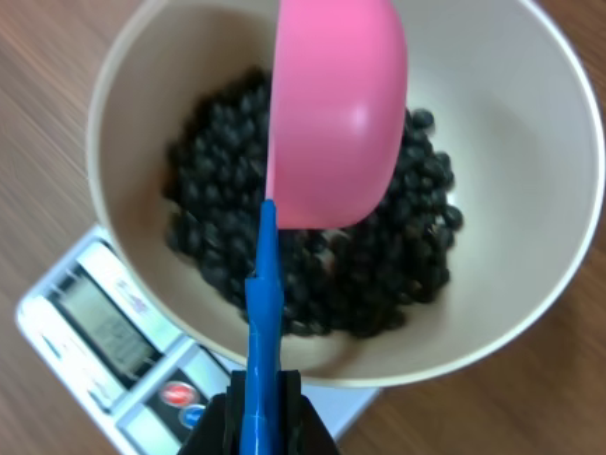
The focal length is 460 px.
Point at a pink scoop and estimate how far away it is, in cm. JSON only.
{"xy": [340, 58], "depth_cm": 10.8}
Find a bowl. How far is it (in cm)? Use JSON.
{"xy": [496, 74], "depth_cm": 17.6}
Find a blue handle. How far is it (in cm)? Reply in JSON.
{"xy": [259, 436], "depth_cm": 7.1}
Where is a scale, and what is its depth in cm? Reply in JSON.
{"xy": [142, 377], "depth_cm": 21.2}
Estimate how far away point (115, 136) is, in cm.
16.2
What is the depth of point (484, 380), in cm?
22.3
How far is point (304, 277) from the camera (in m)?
0.19
